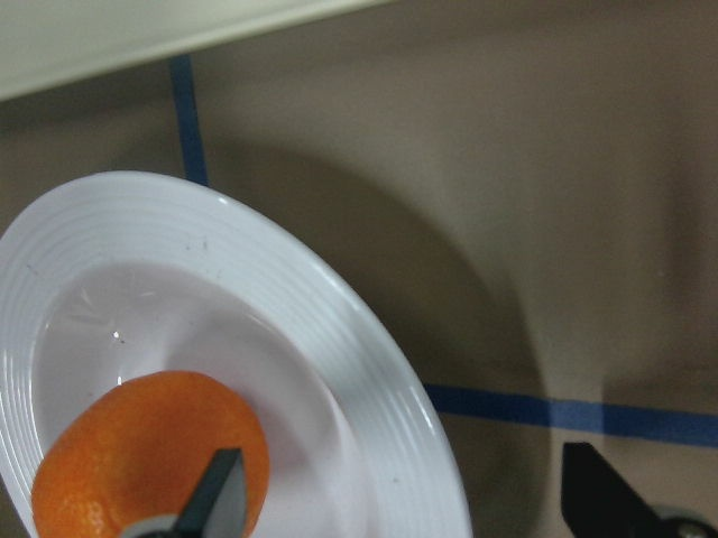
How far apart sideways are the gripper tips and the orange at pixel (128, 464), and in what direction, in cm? Maybe 8 cm left.
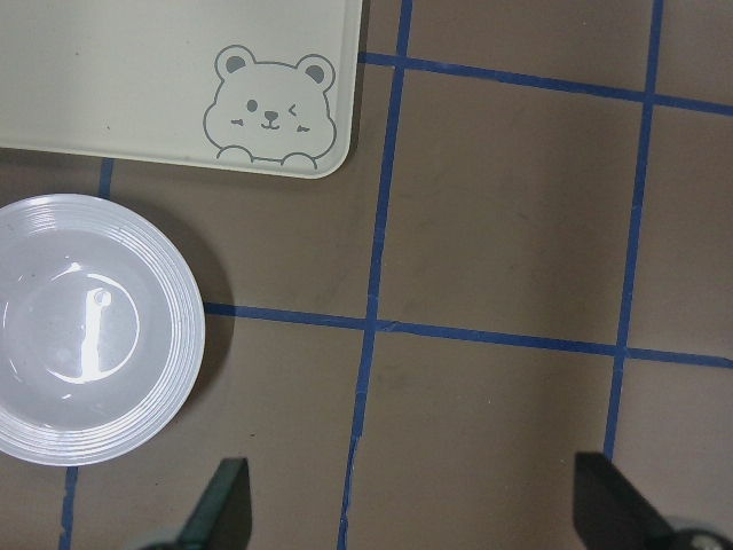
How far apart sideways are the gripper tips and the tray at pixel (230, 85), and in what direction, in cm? Maybe 14 cm left.
